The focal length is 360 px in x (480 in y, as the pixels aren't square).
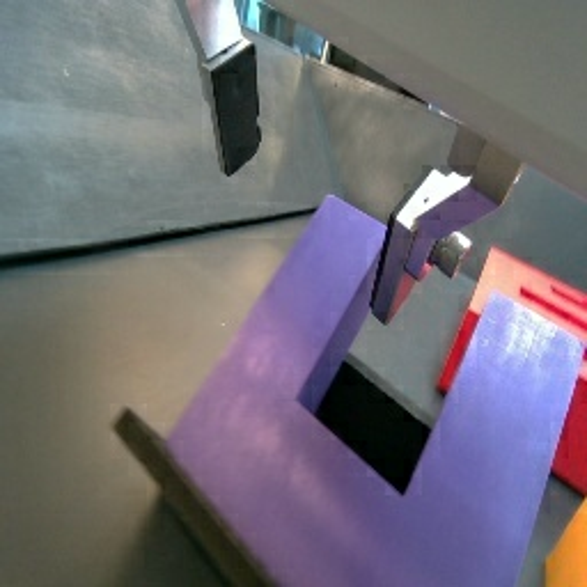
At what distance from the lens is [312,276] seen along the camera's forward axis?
0.14 m

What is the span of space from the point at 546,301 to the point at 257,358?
0.31 meters

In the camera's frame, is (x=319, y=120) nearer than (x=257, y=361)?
No

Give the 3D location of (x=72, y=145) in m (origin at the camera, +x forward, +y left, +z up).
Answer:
(0.253, 0.153, 0.079)

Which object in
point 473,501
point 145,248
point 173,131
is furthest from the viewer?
point 173,131

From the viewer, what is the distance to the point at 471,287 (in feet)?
1.58

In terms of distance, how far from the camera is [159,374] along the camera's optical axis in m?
0.19

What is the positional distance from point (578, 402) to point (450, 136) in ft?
1.24

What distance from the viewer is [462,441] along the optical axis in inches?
4.11

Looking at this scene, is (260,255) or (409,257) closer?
(409,257)

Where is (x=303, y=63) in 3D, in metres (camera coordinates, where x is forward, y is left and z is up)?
(0.598, -0.028, 0.290)

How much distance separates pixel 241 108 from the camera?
0.15 meters

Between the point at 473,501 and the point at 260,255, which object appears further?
the point at 260,255

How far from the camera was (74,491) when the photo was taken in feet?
0.43

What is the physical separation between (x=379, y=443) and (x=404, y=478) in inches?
0.55

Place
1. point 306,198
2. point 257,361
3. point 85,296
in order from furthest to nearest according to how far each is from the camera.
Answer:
point 306,198, point 85,296, point 257,361

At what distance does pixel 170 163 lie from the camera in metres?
0.32

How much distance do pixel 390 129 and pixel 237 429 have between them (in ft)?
1.72

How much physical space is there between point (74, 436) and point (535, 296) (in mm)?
364

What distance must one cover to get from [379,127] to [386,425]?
0.49 meters

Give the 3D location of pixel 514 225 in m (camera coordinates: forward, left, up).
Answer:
(0.479, -0.308, 0.068)

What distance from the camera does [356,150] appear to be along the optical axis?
576mm

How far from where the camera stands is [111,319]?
0.21 m
